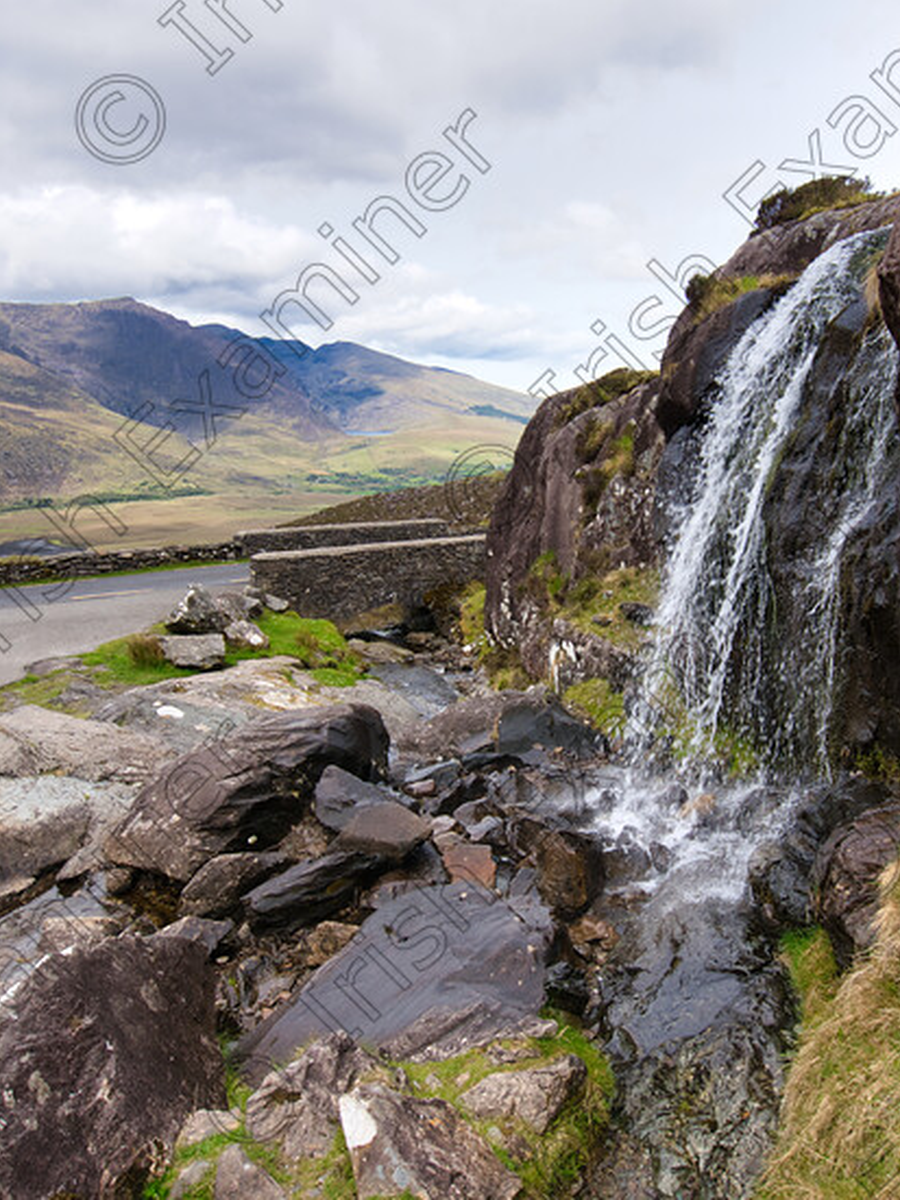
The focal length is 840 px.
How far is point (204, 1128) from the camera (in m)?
5.033
